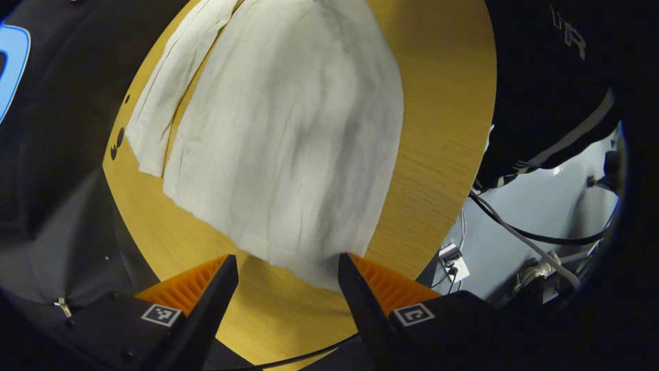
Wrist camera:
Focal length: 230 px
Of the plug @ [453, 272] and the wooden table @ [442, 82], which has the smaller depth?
wooden table
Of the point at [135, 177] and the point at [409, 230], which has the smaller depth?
point at [409, 230]
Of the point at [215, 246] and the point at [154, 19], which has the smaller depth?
point at [215, 246]
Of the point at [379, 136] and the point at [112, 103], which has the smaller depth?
point at [379, 136]
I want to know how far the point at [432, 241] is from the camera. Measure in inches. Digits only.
5.4
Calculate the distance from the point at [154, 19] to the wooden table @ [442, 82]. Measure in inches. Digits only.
26.7
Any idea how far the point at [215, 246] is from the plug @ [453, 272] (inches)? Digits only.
43.9
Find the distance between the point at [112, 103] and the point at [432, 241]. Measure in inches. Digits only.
28.3
